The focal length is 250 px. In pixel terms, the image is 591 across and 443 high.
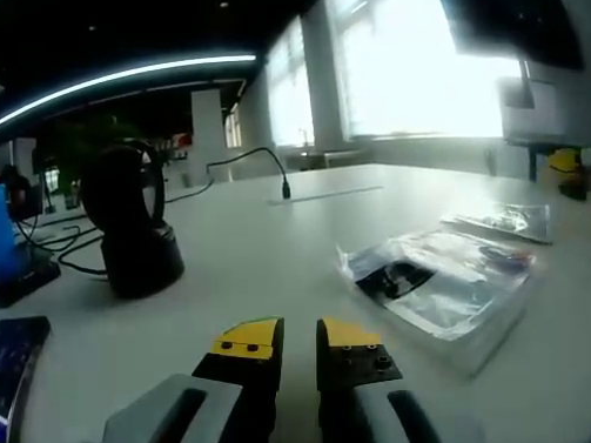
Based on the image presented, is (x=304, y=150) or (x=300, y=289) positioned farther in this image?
(x=304, y=150)

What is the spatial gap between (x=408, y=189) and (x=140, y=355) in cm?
56.4

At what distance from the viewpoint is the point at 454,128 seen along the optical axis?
116.9cm

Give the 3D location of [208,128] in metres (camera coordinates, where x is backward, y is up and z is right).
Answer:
(-4.734, 1.932, -1.824)

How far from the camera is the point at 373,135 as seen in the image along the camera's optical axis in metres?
1.860

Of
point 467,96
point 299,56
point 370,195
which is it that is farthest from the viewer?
point 299,56

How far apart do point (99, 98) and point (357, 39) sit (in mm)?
4524

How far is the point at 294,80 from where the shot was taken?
118.32 inches

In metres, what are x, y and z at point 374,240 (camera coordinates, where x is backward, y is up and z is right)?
(-0.268, -0.021, 0.088)

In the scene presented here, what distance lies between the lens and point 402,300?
150 mm

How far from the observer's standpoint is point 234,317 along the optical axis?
0.157 meters

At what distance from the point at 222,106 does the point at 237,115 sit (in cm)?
48.0

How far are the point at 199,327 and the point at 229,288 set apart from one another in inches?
2.08

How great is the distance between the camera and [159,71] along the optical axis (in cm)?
322.6

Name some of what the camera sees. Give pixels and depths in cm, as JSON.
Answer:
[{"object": "white worktop", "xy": [263, 256], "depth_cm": 25.3}]

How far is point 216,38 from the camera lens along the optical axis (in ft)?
9.173

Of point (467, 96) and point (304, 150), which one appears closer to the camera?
point (467, 96)

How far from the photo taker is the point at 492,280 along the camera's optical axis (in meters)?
0.134
